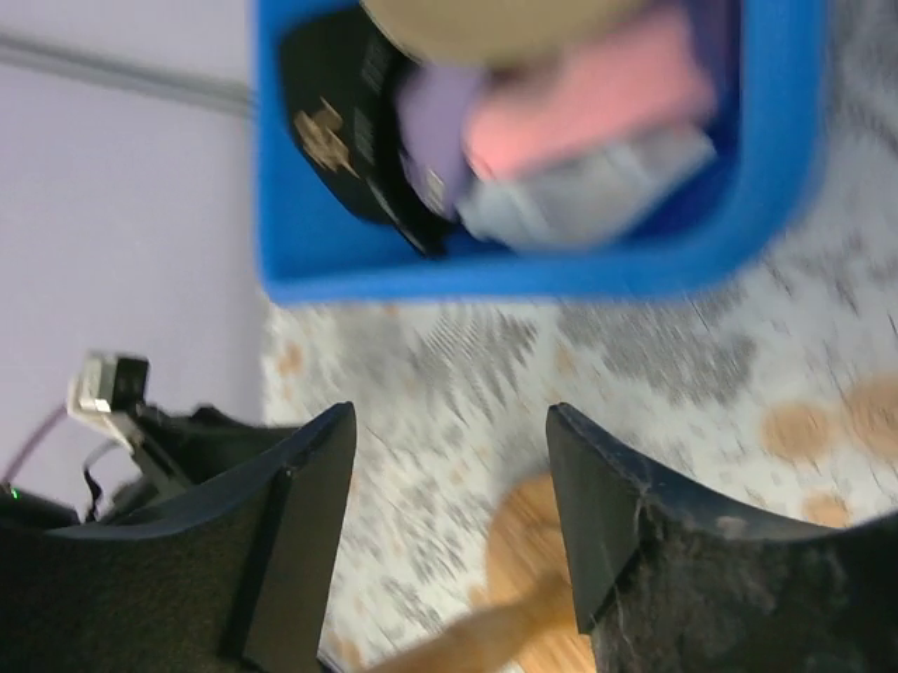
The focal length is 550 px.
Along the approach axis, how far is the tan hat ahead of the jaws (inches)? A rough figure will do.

around 5 inches

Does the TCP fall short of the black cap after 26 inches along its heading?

nope

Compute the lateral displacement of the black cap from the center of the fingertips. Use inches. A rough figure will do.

left: 3 inches

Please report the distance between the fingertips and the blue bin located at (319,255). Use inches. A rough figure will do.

around 13 inches

